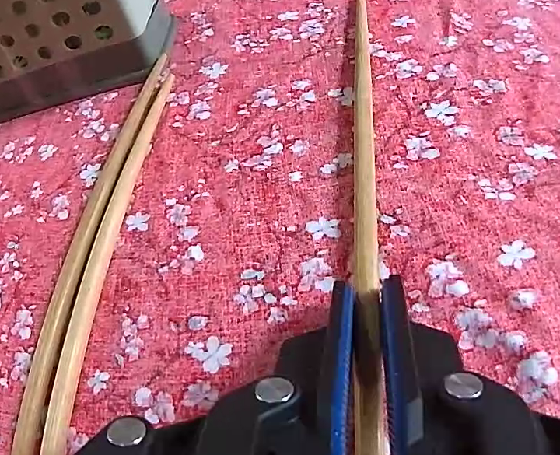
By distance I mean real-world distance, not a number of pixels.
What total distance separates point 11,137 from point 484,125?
0.24 metres

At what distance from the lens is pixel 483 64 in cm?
17.7

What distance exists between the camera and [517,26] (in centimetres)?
18.7

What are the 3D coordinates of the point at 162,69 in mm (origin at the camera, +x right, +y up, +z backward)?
(-59, 74, -220)

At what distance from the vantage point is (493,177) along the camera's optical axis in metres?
0.15

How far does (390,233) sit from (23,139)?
196mm

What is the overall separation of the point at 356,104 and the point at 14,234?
0.503 feet

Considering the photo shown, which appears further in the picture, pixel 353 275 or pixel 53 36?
pixel 53 36

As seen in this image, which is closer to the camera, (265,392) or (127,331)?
(265,392)

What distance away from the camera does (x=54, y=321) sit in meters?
0.15

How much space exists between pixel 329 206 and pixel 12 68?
187 millimetres

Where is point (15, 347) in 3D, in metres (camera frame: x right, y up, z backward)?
(-0.098, -0.045, -0.153)

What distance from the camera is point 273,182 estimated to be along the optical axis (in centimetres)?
16.7

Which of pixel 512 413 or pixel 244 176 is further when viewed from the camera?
pixel 244 176

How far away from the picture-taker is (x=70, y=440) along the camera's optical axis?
0.422ft

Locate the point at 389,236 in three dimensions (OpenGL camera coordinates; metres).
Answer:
(0.033, -0.003, -0.143)

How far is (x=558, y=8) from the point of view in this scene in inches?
7.49

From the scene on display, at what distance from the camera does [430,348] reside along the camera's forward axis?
0.09m

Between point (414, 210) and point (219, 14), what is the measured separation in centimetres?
16.7

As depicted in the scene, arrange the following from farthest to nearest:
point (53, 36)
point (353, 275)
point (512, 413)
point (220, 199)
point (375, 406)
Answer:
point (53, 36) > point (220, 199) > point (353, 275) > point (375, 406) > point (512, 413)

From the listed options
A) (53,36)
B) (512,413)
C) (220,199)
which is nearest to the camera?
(512,413)

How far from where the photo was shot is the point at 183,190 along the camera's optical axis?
0.17 meters

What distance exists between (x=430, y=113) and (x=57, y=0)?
0.17 metres
